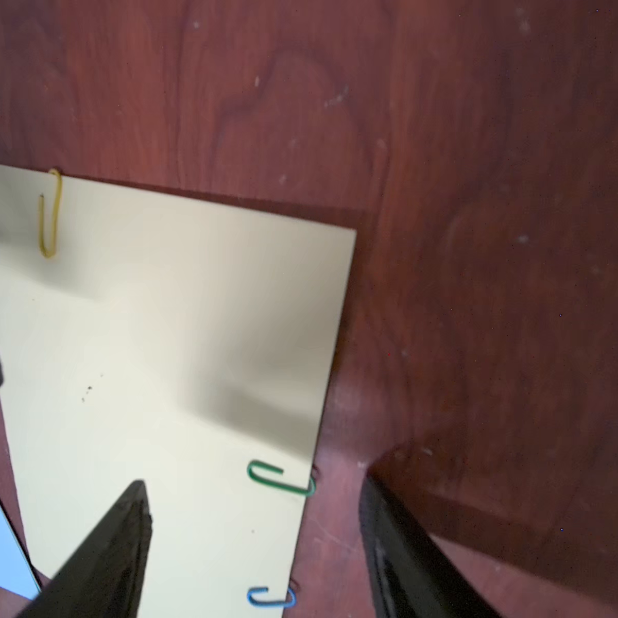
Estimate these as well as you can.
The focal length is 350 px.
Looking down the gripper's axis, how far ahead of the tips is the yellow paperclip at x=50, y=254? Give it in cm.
5.1 centimetres.
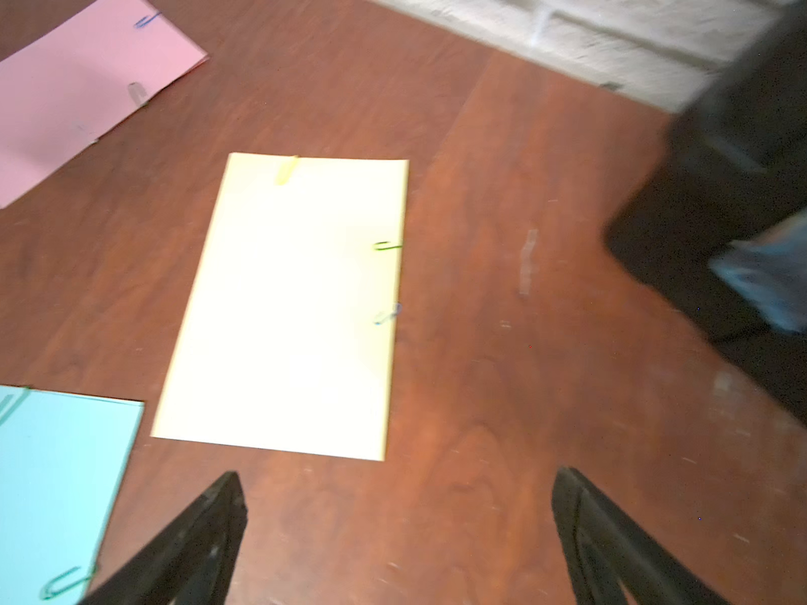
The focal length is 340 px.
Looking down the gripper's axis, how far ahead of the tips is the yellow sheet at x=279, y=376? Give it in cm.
11.9 centimetres.
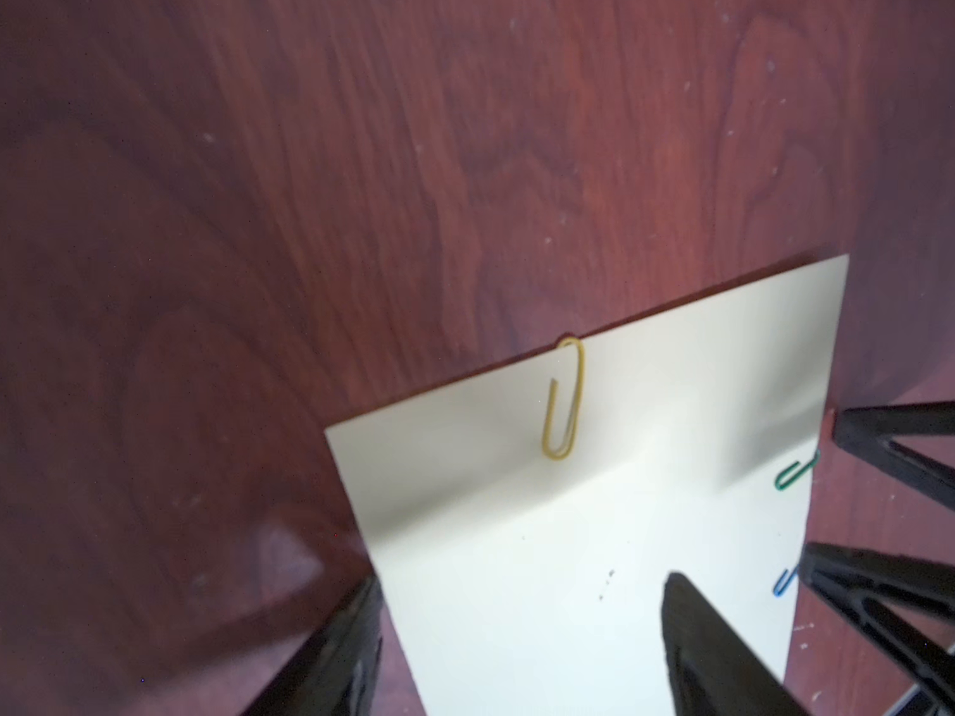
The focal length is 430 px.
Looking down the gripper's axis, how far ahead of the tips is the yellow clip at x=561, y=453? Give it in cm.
2.3 centimetres.
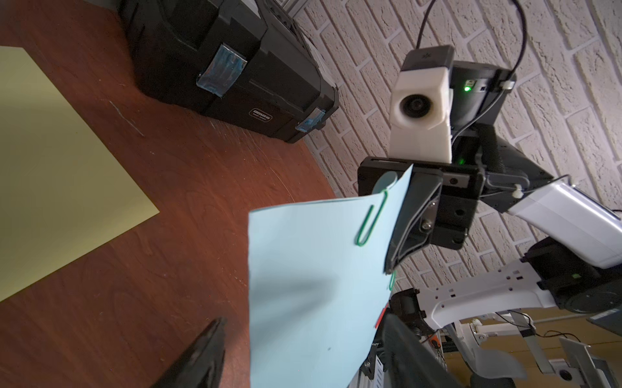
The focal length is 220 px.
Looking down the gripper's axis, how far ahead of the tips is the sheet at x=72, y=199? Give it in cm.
13.0 centimetres.
